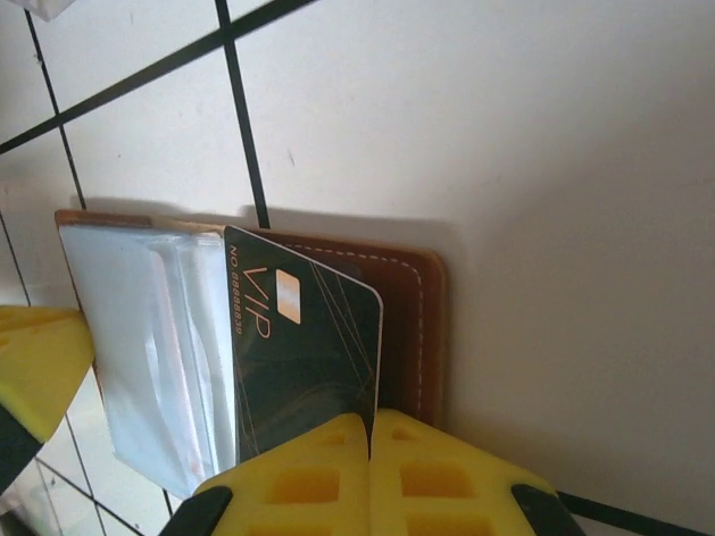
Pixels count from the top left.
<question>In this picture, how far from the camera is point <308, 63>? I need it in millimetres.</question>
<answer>~91 millimetres.</answer>
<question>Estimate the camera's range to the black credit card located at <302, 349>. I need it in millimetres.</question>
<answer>~101 millimetres.</answer>
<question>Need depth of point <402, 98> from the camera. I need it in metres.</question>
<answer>~0.081 metres.</answer>
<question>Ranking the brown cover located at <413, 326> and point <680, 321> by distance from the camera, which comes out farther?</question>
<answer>The brown cover located at <413, 326>.</answer>
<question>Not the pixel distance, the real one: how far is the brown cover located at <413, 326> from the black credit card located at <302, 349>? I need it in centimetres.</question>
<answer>~2.8 centimetres.</answer>
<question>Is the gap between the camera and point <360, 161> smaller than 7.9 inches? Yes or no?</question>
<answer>Yes.</answer>
